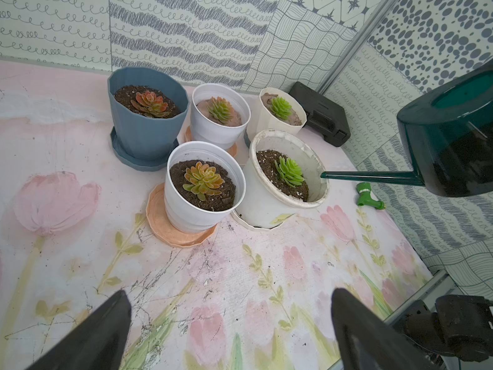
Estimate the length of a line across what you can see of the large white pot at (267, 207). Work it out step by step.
Actual size ≈ 16.0 cm
Edges: (243, 174), (328, 189)
Apparent size = √((328 − 243)² + (189 − 174)²) = 86 px
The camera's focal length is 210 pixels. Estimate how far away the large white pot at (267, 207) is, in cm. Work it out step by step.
Distance = focal length × actual size ÷ apparent size = 210 × 16.0 ÷ 86 = 39.1 cm
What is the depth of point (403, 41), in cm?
67.7
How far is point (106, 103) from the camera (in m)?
0.481
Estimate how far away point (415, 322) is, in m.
0.433
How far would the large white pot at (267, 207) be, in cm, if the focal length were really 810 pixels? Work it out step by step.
Distance = focal length × actual size ÷ apparent size = 810 × 16.0 ÷ 86 = 150.7 cm
